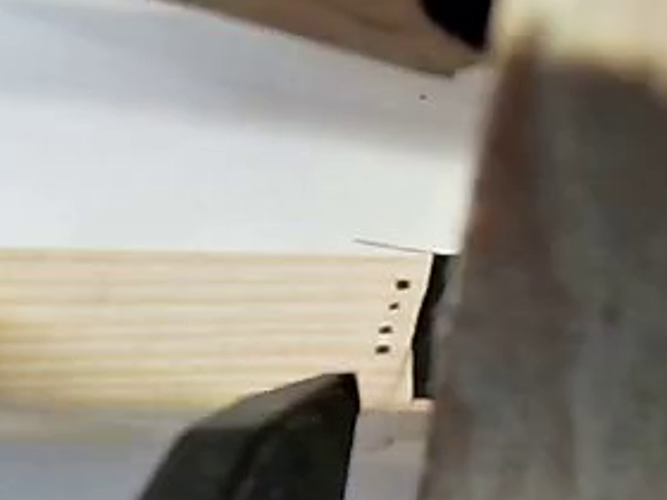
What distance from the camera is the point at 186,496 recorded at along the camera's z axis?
0.065 m

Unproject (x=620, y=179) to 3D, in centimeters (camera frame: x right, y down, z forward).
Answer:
(1.6, -0.4, 3.9)

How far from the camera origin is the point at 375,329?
0.144 m

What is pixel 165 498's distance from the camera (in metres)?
0.067

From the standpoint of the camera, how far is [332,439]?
0.088 metres

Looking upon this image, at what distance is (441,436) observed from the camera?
0.187 ft

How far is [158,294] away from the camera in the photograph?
0.556ft

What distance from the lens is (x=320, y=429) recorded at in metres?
0.084

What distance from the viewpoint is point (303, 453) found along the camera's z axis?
0.259 ft

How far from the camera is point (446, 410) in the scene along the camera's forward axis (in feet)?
0.179
